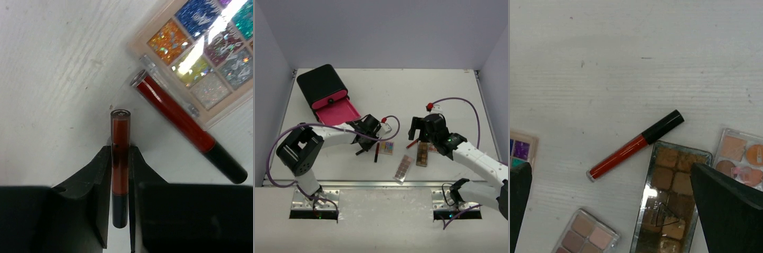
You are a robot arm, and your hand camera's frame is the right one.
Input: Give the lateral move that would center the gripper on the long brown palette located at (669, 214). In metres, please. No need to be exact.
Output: Estimate: 0.05 metres right.
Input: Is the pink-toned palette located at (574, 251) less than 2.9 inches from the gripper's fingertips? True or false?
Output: False.
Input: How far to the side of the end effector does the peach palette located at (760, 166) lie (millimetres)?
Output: Estimate: 127 millimetres right.
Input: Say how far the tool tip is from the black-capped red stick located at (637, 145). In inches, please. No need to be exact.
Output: 4 inches in a straight line.
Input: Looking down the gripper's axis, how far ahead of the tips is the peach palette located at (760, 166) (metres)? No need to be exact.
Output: That'd be 0.04 metres.
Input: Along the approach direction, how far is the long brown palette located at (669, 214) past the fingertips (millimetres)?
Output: 23 millimetres or so.
